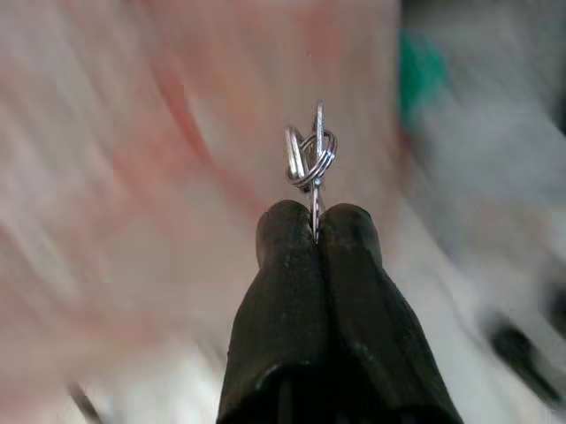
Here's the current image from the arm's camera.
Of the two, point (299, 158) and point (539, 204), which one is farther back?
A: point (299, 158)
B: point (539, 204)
B: point (539, 204)
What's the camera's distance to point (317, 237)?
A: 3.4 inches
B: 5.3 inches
A: 3.4 inches
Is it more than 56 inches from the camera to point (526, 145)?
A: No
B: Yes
A: No
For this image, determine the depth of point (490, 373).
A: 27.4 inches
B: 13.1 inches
A: 27.4 inches
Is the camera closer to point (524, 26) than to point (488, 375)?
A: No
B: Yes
A: No
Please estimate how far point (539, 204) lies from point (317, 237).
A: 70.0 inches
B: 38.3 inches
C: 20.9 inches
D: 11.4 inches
B: 38.3 inches
